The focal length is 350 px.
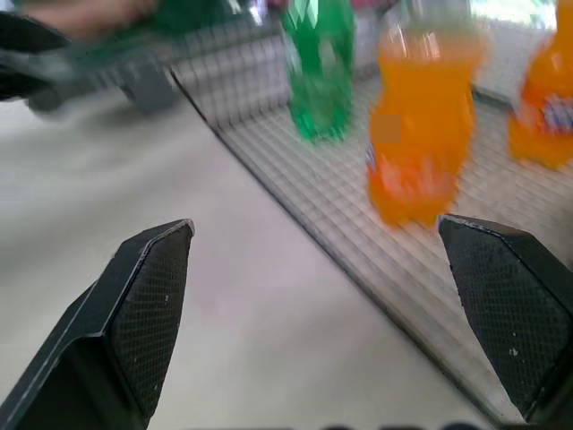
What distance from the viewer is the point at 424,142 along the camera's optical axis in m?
0.21

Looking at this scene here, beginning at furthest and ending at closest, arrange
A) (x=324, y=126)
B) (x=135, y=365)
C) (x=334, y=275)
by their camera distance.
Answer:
1. (x=324, y=126)
2. (x=334, y=275)
3. (x=135, y=365)

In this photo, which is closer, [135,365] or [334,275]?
[135,365]

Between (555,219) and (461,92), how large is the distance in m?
0.12

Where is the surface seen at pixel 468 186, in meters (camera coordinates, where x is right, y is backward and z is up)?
(0.148, -0.277, 0.022)

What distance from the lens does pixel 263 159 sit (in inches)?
13.52

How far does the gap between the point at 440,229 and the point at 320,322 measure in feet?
0.39

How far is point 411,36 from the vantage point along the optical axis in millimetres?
186

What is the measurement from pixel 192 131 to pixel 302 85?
0.490ft

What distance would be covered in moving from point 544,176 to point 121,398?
1.064ft

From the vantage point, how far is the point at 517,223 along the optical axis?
24.2 cm

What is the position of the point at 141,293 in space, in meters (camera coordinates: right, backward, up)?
(-0.027, -0.067, -0.015)

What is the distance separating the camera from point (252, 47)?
17.81 inches

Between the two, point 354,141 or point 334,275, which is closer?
point 334,275

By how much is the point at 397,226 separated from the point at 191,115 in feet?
0.96

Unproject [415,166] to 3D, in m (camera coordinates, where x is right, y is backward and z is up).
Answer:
(0.084, -0.220, 0.030)

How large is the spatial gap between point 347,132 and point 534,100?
0.16m

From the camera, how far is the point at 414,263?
0.744ft

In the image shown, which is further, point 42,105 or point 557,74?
point 42,105

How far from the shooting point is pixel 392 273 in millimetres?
224

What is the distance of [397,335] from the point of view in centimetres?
19.2

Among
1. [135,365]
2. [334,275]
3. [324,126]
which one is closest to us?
[135,365]

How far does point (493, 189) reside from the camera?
271 millimetres
